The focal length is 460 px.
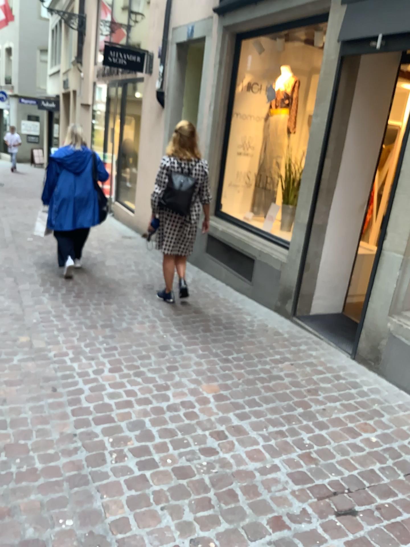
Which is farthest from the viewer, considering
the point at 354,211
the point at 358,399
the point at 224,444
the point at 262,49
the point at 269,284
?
the point at 262,49

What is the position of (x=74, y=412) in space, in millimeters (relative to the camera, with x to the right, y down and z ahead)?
(-688, 770, 2447)

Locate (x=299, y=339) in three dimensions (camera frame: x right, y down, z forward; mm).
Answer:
(746, 569, 3625)

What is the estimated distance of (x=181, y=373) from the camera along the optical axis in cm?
296

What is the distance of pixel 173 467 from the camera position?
2078 millimetres

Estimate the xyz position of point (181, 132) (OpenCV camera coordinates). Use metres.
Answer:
(-0.20, -1.16, 3.97)

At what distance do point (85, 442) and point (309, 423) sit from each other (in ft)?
3.89

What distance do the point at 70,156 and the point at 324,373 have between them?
10.7ft

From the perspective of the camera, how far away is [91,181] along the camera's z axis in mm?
4805

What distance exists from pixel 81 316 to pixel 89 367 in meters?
0.93

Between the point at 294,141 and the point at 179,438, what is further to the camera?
the point at 294,141

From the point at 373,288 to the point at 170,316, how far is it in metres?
1.67

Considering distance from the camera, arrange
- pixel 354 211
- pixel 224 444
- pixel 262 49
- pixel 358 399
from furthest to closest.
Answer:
pixel 262 49 > pixel 354 211 > pixel 358 399 > pixel 224 444

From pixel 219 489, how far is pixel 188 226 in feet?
8.21

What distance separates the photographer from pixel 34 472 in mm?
1987

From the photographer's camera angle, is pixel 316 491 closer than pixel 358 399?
Yes

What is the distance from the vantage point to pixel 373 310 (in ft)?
10.4

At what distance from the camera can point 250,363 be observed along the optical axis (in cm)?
318

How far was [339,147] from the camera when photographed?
3.67 metres

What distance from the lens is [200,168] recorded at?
3979 mm

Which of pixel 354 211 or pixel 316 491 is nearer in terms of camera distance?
pixel 316 491

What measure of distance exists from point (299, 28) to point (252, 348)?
2.84 m

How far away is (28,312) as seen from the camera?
3801mm
